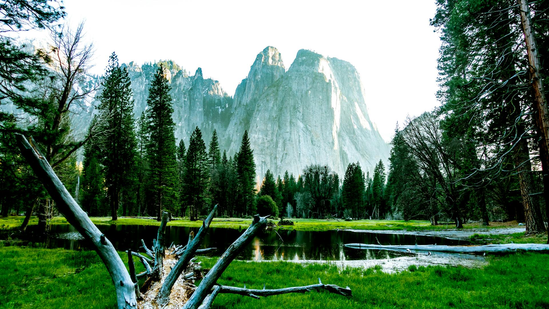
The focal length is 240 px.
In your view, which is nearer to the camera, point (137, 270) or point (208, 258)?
point (137, 270)

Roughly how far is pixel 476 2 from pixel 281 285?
13913mm

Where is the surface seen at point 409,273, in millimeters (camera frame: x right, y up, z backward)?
(4524, -4010, -8070)

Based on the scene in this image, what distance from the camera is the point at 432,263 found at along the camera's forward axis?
33.7 feet

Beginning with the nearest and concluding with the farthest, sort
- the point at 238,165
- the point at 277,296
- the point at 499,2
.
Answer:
the point at 277,296
the point at 499,2
the point at 238,165

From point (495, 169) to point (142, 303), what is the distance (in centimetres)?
1478

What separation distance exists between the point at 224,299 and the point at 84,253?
9.88m

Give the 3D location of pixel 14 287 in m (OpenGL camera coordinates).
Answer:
(-6.99, -3.57, -6.47)

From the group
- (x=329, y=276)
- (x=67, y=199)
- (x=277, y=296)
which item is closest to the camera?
(x=67, y=199)

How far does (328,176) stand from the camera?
2697 inches

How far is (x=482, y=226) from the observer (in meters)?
29.8

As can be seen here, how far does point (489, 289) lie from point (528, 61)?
25.3ft

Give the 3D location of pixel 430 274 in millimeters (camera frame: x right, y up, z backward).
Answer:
(5016, -3871, -7734)

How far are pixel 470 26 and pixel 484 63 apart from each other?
2329mm

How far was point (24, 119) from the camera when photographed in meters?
10.9

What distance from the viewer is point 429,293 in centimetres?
586

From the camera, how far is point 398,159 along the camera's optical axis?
141 ft

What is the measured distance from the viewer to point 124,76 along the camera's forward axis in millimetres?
35625

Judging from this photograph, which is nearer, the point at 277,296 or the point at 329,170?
the point at 277,296

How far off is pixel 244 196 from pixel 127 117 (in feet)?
110

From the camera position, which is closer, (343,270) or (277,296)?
(277,296)

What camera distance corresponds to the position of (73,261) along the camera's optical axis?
959 cm

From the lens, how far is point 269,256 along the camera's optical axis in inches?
550
